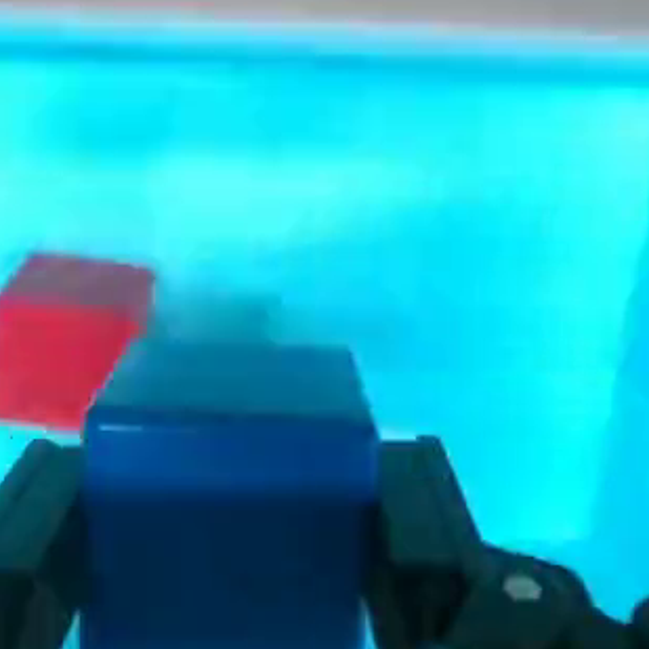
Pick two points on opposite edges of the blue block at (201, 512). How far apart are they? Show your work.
True size ≈ 4.2 cm
Opposite edges: (89, 509), (366, 518)
Apparent size = √((366 - 89)² + (518 - 509)²) = 277 px
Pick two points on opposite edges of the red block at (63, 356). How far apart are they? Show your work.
True size ≈ 6.2 cm
Opposite edges: (54, 426), (77, 258)
Apparent size = √((77 - 54)² + (426 - 258)²) = 170 px
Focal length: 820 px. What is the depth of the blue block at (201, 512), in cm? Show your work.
Depth = focal length × true size / apparent size = 820 × 4.2 / 277 = 12.4 cm
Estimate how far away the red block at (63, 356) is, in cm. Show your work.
Depth = focal length × true size / apparent size = 820 × 6.2 / 170 = 29.9 cm
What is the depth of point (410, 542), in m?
0.109
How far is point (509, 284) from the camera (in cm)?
32.7
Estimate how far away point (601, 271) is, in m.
0.327
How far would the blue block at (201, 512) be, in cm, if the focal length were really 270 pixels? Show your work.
Depth = focal length × true size / apparent size = 270 × 4.2 / 277 = 4.1 cm
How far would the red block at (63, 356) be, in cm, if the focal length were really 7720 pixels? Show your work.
Depth = focal length × true size / apparent size = 7720 × 6.2 / 170 = 281.6 cm
